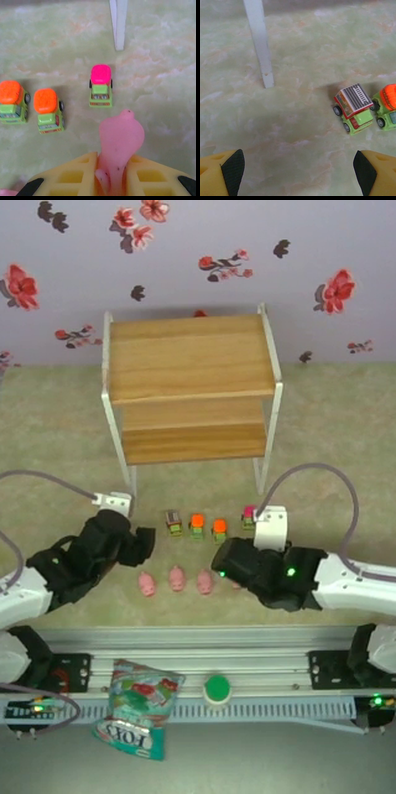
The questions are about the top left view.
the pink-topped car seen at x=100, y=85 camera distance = 19 cm
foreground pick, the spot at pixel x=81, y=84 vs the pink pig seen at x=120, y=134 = the pink pig seen at x=120, y=134
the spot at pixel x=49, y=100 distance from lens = 19 cm
